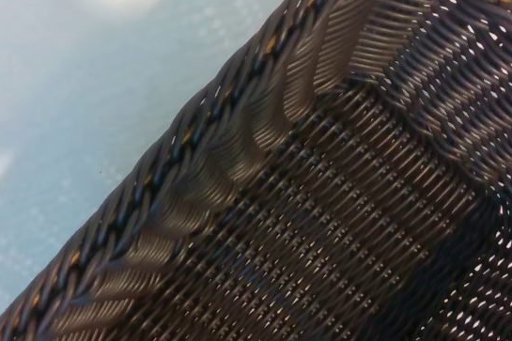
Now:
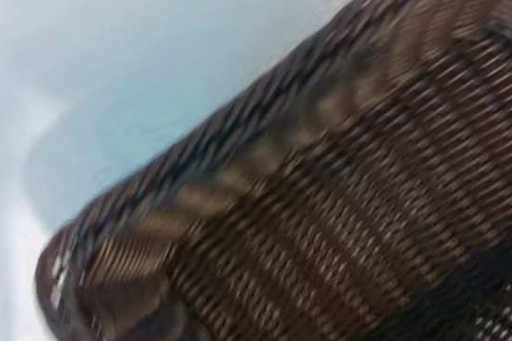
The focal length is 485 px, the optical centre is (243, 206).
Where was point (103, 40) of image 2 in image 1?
[9, 121]
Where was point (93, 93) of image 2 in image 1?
[6, 174]
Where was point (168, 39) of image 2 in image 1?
[76, 110]
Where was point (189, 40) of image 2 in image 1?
[97, 108]
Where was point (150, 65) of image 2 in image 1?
[62, 138]
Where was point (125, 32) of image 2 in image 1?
[30, 109]
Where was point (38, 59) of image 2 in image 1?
out of view
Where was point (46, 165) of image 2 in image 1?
out of view
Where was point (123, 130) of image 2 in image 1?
[43, 206]
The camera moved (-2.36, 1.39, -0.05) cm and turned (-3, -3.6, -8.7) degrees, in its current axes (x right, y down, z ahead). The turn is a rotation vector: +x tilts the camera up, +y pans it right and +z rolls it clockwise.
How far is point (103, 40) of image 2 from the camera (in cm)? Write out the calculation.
Match in image 1: (9, 121)
Lens distortion: small
With the camera's turn undone = (9, 121) rotated by (3, 3.6, 8.7) degrees = (60, 65)
Shift in x = 60 - 103 = -43 px
Pixels from centre = 60 - 243 = -183 px
Depth = (focal length * move right - pixels from centre * move ahead) / shift = (485 * (-2.36) - (-183) * (-0.05)) / (-43) = (-1144.6 - 9.15) / (-43) = -1153.75 / (-43) = 26.8 cm
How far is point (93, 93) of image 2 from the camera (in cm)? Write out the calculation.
Match in image 1: (6, 174)
Lens distortion: small
With the camera's turn undone = (6, 174) rotated by (3, 3.6, 8.7) degrees = (50, 117)
Shift in x = 50 - 93 = -43 px
Pixels from centre = 50 - 243 = -193 px
Depth = (focal length * move right - pixels from centre * move ahead) / shift = (485 * (-2.36) - (-193) * (-0.05)) / (-43) = (-1144.6 - 9.65) / (-43) = -1154.25 / (-43) = 26.8 cm
